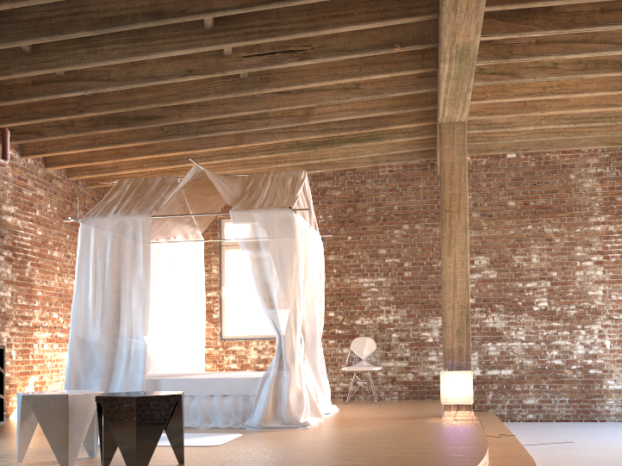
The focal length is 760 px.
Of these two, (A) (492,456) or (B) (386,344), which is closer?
(A) (492,456)

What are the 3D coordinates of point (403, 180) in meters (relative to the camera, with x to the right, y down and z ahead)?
(1.30, -0.73, 10.89)

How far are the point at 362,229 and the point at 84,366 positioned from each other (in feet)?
15.5

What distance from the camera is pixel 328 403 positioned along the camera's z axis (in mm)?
8407

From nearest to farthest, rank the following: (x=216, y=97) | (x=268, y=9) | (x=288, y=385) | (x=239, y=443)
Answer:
1. (x=239, y=443)
2. (x=268, y=9)
3. (x=288, y=385)
4. (x=216, y=97)

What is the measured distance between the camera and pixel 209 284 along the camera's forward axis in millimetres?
11118

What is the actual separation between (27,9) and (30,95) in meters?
1.35

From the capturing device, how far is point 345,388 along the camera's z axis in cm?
1058

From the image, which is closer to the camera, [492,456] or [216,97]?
[492,456]

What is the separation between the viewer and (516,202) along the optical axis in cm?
1059

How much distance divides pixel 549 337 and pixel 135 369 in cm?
574

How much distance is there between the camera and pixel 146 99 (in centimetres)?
780

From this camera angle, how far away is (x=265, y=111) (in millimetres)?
8233

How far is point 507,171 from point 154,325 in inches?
206

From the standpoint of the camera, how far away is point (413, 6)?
20.5 ft

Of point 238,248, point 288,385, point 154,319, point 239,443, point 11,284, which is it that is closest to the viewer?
point 239,443

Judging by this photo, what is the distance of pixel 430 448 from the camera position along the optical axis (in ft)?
18.1

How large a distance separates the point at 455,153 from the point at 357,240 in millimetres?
2980

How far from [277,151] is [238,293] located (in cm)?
234

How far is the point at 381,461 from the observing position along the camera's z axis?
4.93 metres

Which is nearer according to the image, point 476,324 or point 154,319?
point 154,319

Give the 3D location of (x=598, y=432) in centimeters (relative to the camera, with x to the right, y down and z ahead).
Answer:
(341, 236, 881)

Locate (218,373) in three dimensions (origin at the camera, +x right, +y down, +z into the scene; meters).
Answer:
(-1.00, 1.52, 8.12)
